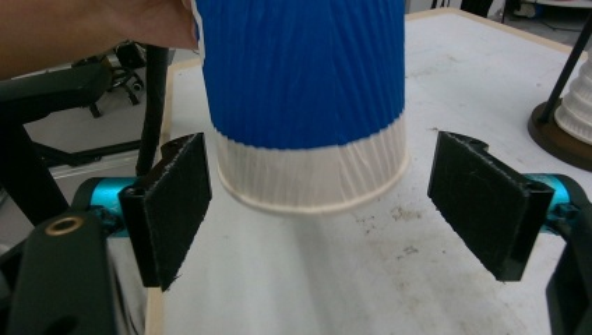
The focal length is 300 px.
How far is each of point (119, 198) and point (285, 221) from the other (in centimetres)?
16.8

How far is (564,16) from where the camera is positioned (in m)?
2.15

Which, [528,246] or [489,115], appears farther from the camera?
[489,115]

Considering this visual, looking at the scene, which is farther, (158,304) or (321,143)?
(158,304)

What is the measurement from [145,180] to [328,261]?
15.1 cm

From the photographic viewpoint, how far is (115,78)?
5.988ft

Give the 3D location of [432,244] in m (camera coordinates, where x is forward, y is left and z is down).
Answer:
(0.202, -0.091, 0.052)

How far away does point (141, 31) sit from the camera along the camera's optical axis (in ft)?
0.69

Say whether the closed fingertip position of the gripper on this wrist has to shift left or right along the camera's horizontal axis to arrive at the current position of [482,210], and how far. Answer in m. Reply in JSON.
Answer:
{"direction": "right", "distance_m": 0.043}

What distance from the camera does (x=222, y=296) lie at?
19.1 centimetres

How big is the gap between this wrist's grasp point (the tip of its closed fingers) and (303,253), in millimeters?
110

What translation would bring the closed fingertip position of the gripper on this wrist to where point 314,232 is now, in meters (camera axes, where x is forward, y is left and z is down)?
(0.108, -0.005, 0.041)

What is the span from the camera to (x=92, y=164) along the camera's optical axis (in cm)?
135.8

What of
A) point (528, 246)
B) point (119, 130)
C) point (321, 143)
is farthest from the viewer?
point (119, 130)

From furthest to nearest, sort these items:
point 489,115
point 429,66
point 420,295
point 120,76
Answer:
point 120,76
point 429,66
point 489,115
point 420,295

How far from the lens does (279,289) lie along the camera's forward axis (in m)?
0.19

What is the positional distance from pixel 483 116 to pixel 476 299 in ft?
0.66

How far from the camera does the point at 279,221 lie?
231 mm

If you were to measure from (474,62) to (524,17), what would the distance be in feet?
8.24

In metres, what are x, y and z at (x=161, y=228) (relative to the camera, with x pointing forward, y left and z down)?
(0.074, 0.033, 0.015)

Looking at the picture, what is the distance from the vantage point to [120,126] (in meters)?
1.59

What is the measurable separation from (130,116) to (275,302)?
176.9cm

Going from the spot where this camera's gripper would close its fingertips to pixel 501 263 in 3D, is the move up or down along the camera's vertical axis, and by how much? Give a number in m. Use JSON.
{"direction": "down", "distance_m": 0.018}

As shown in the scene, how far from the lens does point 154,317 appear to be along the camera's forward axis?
0.608 feet

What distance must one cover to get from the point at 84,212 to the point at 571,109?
337 millimetres

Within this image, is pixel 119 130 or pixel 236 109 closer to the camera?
pixel 236 109

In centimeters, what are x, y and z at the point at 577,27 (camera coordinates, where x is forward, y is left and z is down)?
(198.1, -184.1, -91.4)
